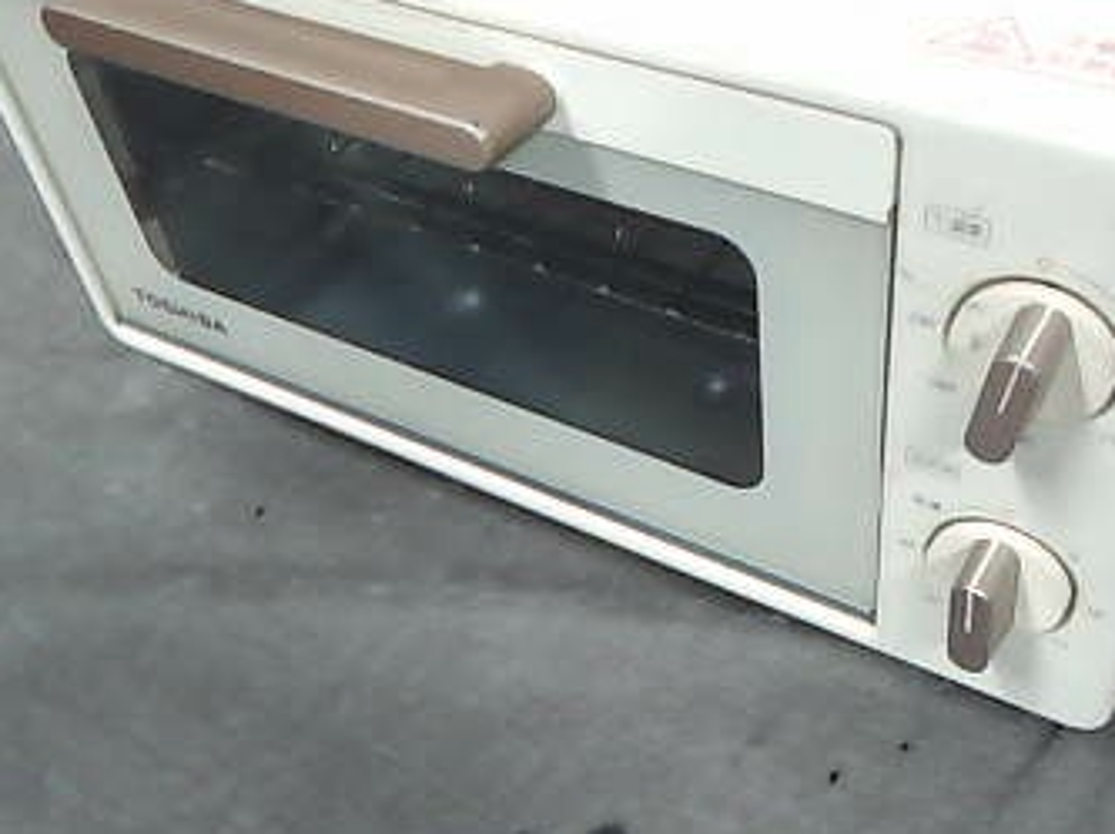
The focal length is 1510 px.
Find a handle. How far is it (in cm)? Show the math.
Pixel: (447, 108)
Edge pixels: (285, 111), (309, 20)
Size in pixels = √((309 − 285)² + (111 − 20)²) = 94 px
Actual size ≈ 2.3 cm
Depth = focal length × actual size ÷ size in pixels = 1510 × 2.3 ÷ 94 = 36.9 cm
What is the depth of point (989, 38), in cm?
29.6
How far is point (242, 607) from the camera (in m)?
0.49
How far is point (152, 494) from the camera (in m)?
0.53
